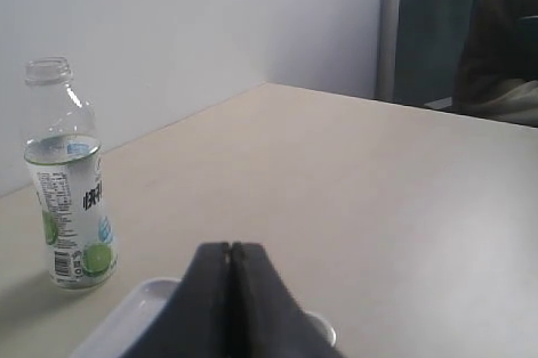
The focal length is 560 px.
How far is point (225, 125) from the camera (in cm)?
96.1
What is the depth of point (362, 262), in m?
0.575
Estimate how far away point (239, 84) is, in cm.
110.8
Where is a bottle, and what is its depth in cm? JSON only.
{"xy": [57, 127], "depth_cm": 49.4}
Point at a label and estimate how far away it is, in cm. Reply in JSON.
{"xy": [78, 229], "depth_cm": 53.2}
